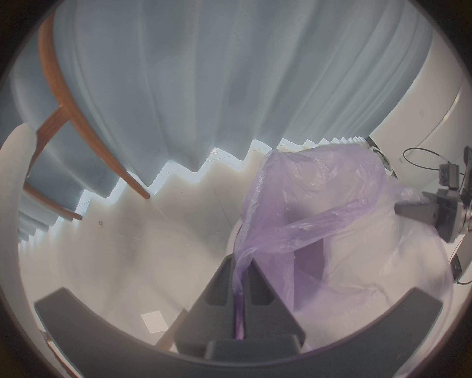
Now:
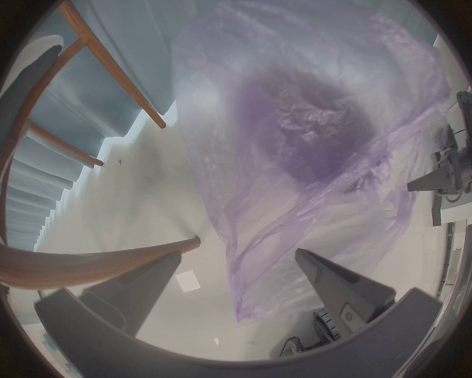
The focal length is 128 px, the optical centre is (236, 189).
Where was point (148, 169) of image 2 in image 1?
[132, 241]
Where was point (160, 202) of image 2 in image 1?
[146, 277]
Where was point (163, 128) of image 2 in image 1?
[147, 199]
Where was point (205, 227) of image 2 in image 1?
[191, 302]
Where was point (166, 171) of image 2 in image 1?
[151, 247]
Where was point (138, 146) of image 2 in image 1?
[121, 211]
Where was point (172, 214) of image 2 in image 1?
[159, 288]
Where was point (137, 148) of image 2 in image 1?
[119, 213]
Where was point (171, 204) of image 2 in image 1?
[157, 279]
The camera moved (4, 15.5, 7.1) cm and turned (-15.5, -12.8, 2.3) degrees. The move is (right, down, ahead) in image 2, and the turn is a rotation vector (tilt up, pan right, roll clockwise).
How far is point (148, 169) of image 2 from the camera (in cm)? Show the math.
Match in image 1: (132, 241)
Lens distortion: too large to triangulate
Estimated depth ≈ 39.0 cm
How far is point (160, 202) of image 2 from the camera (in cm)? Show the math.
Match in image 1: (146, 277)
Lens distortion: too large to triangulate
Estimated depth ≈ 36.9 cm
